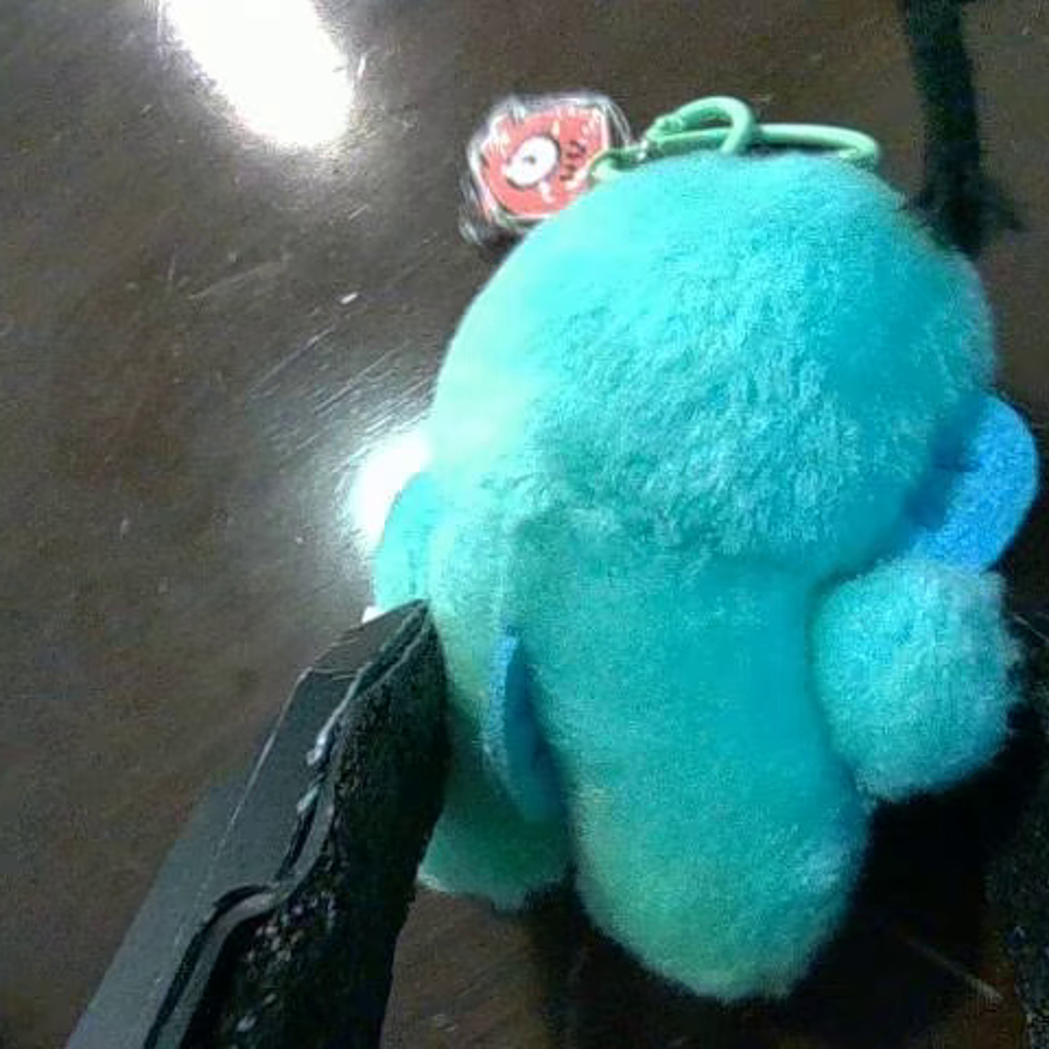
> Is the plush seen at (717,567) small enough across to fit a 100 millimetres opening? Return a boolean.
True
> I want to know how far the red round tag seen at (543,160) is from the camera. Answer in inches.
Approx. 6.1 inches.
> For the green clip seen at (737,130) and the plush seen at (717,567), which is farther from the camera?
The green clip.
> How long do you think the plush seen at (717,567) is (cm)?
Approx. 8.4 centimetres.
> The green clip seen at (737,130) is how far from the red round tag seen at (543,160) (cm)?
Approx. 3.5 centimetres.
